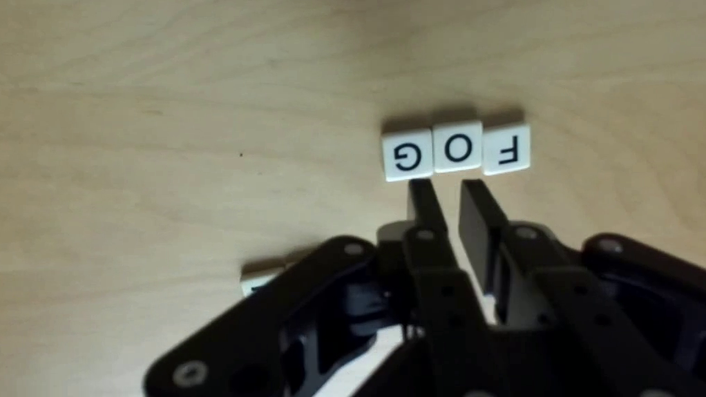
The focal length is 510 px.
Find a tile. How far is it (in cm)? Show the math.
Location: (408, 143)
Edges: (383, 158), (432, 152)
Apparent size = √((432 − 383)² + (158 − 152)²) = 49 px
Physical size ≈ 1.9 cm
Distance = focal length × physical size / apparent size = 510 × 1.9 / 49 = 19.8 cm
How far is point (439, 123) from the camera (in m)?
0.190
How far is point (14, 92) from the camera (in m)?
0.167
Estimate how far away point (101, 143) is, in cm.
17.7
